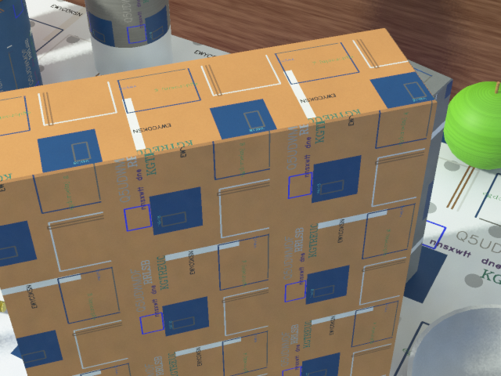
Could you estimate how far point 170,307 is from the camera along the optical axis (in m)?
0.389

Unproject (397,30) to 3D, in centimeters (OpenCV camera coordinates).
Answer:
(16.9, -18.2, 102.0)

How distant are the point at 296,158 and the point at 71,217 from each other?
0.090 m

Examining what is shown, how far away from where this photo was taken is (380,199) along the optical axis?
1.244ft

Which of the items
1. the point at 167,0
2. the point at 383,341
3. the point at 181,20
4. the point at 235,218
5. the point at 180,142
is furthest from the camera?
the point at 181,20

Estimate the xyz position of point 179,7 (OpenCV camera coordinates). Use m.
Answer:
(-0.093, -0.238, 1.166)

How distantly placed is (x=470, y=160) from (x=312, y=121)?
0.408 meters

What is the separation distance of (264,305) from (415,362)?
19.8cm

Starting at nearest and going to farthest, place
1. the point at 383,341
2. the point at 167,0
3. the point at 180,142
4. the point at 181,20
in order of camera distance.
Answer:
the point at 180,142 < the point at 383,341 < the point at 167,0 < the point at 181,20

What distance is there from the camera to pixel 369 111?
344 millimetres

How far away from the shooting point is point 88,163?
323mm

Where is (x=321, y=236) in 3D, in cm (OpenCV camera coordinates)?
(3.1, 2.1, 38.5)

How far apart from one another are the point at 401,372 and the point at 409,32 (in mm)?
522

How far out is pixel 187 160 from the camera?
334 mm

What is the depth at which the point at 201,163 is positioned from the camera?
33.7cm

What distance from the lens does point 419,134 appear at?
35.9 centimetres

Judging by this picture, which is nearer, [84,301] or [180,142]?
[180,142]

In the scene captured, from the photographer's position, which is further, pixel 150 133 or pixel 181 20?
pixel 181 20

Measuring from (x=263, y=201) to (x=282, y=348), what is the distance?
10.4 cm

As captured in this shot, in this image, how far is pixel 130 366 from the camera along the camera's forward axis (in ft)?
1.344

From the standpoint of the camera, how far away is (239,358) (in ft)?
1.408

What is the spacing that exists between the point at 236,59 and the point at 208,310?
0.113 m

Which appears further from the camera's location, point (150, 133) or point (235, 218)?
point (235, 218)
